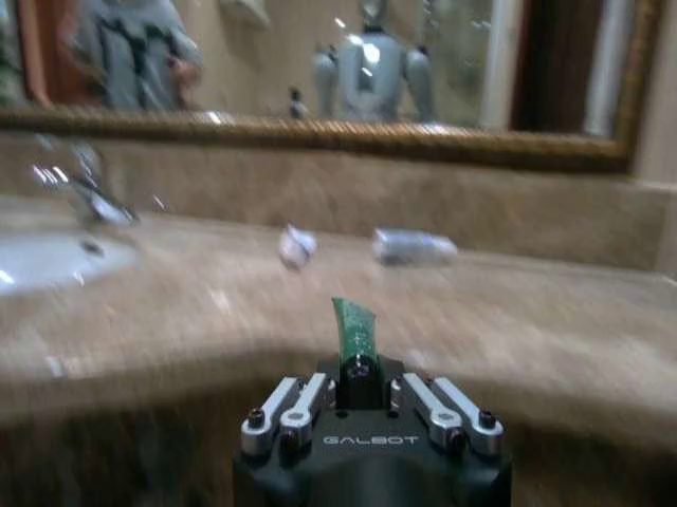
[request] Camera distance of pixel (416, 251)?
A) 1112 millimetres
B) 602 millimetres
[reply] B
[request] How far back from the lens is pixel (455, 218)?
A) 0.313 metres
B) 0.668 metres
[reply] B
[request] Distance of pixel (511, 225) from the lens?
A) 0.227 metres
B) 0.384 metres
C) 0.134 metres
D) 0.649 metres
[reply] D
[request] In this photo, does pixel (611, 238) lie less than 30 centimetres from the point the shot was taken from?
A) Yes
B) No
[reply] B
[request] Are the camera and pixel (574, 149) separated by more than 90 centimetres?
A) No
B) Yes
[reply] A
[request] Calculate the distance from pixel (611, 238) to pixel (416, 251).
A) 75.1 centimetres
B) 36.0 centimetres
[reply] B
